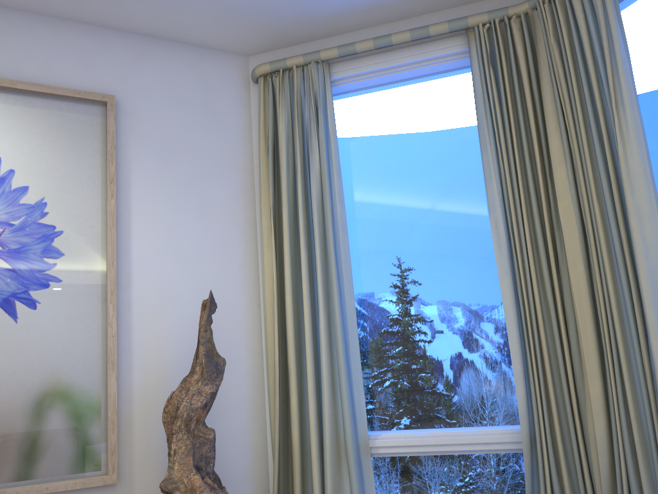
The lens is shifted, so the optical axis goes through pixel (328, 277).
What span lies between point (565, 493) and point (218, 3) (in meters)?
2.19

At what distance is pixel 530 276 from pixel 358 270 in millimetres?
678

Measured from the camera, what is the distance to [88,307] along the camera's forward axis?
207cm

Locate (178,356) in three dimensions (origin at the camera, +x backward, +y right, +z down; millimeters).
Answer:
(-2196, -579, 302)

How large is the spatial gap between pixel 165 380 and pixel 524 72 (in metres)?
1.79

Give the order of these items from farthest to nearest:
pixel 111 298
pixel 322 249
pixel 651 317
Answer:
1. pixel 322 249
2. pixel 111 298
3. pixel 651 317

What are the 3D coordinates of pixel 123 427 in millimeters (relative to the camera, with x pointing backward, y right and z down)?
(-2060, -743, 542)

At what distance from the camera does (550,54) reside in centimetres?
208

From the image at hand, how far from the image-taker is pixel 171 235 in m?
2.27

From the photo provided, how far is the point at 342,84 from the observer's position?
2.45 metres

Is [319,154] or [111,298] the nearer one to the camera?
[111,298]

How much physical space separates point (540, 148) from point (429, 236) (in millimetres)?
527

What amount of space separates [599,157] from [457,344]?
2.73 ft

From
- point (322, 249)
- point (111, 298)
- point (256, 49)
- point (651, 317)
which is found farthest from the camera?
point (256, 49)

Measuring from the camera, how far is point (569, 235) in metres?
1.98

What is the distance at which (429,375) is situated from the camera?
2.22 meters

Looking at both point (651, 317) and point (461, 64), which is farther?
point (461, 64)

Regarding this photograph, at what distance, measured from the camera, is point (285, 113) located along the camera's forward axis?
7.89 feet

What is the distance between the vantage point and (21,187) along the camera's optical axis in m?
2.04

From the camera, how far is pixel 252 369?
2318 millimetres

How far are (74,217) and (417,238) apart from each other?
1318 millimetres

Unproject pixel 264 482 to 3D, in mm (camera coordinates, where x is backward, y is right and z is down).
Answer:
(-2255, -256, 810)
